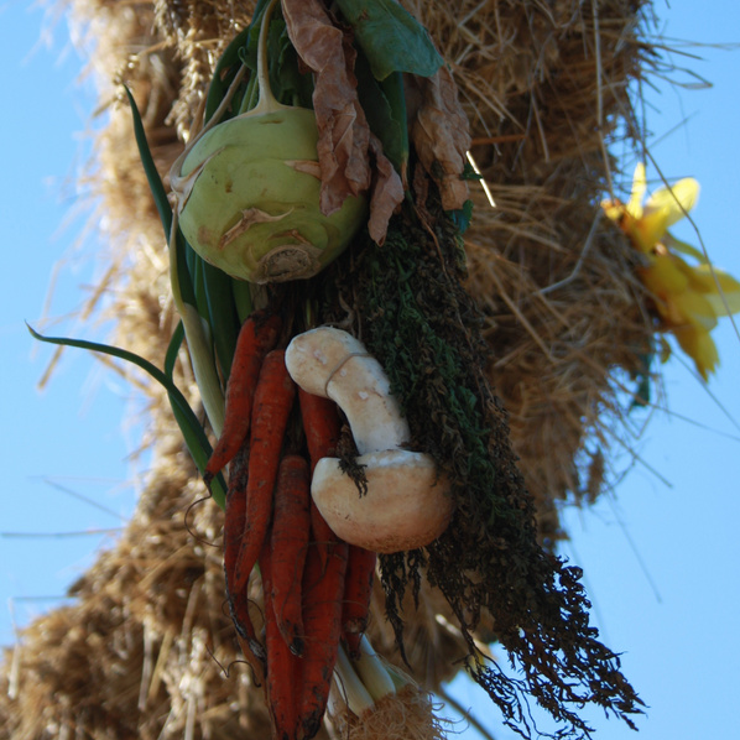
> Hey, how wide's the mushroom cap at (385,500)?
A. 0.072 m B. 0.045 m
A.
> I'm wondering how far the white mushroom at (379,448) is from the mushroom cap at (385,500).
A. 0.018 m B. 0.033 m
B.
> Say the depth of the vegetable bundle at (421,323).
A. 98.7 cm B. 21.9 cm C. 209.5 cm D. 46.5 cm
A.
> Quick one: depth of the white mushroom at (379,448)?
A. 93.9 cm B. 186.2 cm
A.
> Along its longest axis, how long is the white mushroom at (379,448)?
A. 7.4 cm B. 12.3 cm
B.
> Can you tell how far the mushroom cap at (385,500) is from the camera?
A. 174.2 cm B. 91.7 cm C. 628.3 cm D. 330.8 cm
B.
